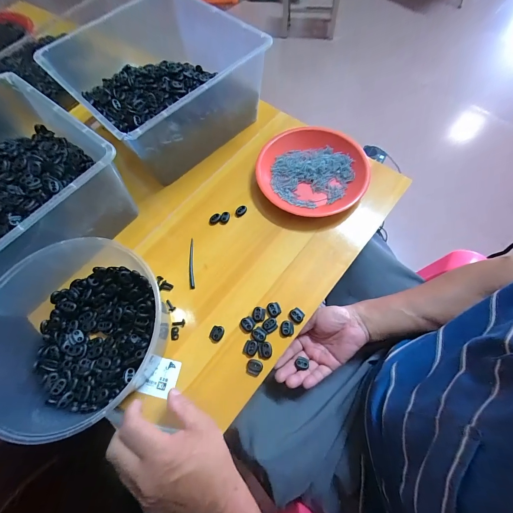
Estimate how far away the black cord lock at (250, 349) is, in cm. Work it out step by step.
Edge pixels: (250, 339), (250, 357)
Real span parallel to the image plane ≈ 2.6 cm
Span in the image = 357 - 339 = 18 px
Focal length ≈ 270 px
Depth = focal length · real span / span in the image = 270 · 2.6 / 18 = 39.0 cm
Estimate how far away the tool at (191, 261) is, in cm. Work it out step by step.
Edge pixels: (191, 238), (192, 289)
Real span parallel to the image plane ≈ 8.4 cm
Span in the image = √((192 - 191)² + (289 - 238)²) = 51 px
Depth = focal length · real span / span in the image = 270 · 8.4 / 51 = 44.5 cm
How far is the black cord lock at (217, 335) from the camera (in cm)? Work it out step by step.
Edge pixels: (215, 325), (215, 343)
Real span parallel to the image plane ≈ 2.7 cm
Span in the image = 343 - 325 = 18 px
Depth = focal length · real span / span in the image = 270 · 2.7 / 18 = 40.5 cm
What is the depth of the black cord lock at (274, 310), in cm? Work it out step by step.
Edge pixels: (273, 302), (273, 317)
Real span parallel to the image plane ≈ 2.4 cm
Span in the image = 317 - 302 = 15 px
Depth = focal length · real span / span in the image = 270 · 2.4 / 15 = 43.2 cm
